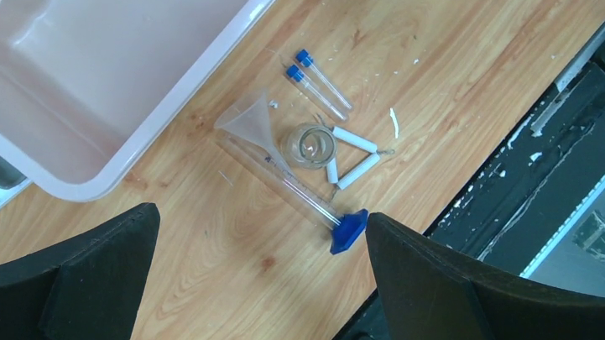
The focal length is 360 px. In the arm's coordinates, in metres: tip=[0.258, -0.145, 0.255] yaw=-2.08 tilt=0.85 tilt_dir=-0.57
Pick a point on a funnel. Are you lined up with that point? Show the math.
Funnel: pixel (244, 119)
Going straight down, the gripper lands at: (248, 181)
Offset right in the picture ≈ -0.005 m
Offset up in the picture ≈ 0.061 m
Picture right, in the arm's axes = (cos(yaw), sin(yaw)) = (cos(-2.08), sin(-2.08)) = (-0.487, -0.873)
Picture up, in the arm's axes = (-sin(yaw), cos(yaw)) = (0.873, -0.487)
Move = offset right × picture right + offset up × picture up = -0.005 × (-0.487, -0.873) + 0.061 × (0.873, -0.487) = (0.056, -0.025) m
Target = tip + move = (0.258, -0.145) + (0.056, -0.025) = (0.314, -0.170) m
Length of the move = √(0.056² + (-0.025)²) = 0.061 m
Lined up (within 0.02 m)? 0.061 ≥ 0.02, so no
